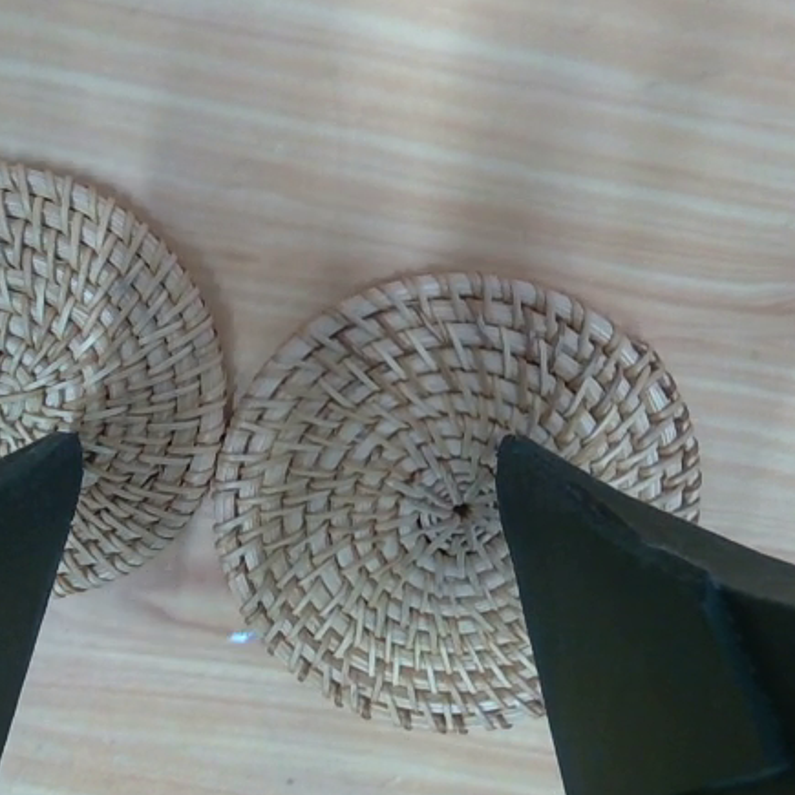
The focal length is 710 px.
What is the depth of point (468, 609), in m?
0.160
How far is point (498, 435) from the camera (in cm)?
15.3
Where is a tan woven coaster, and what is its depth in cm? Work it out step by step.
Position in the image: (360, 540)
Edges: (297, 674), (584, 309)
Apparent span = sqrt((584 - 297)**2 + (674 - 309)**2) = 464 px
Physical span ~ 10.5 cm
Depth = focal length * physical span / apparent span = 710 * 10.5 / 464 = 16.1 cm
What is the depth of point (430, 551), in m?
0.157
